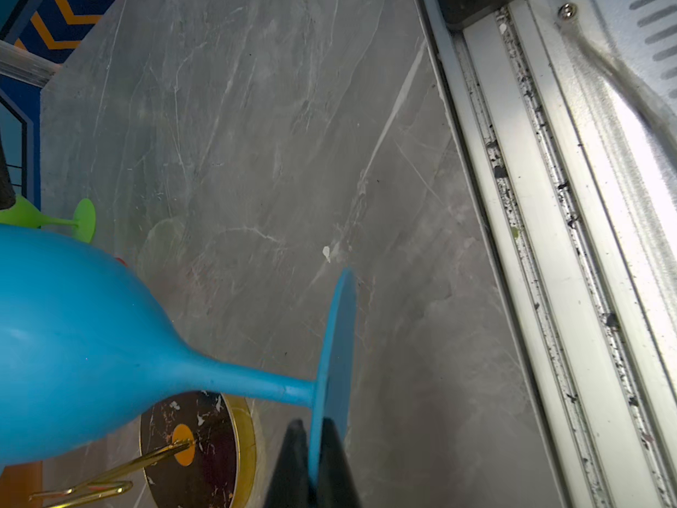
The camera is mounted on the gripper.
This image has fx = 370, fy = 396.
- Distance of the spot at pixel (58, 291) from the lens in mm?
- roughly 97 mm
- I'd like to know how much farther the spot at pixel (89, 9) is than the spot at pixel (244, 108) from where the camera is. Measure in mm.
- roughly 235 mm
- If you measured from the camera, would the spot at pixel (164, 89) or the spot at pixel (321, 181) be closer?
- the spot at pixel (321, 181)
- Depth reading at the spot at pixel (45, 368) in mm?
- roughly 91 mm
